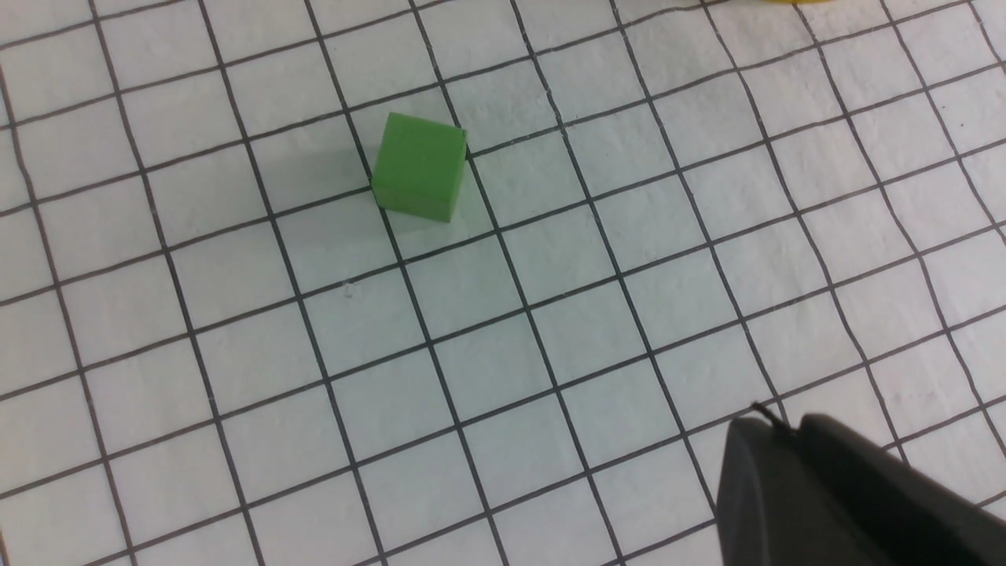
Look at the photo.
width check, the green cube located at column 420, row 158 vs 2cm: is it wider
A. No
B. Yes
B.
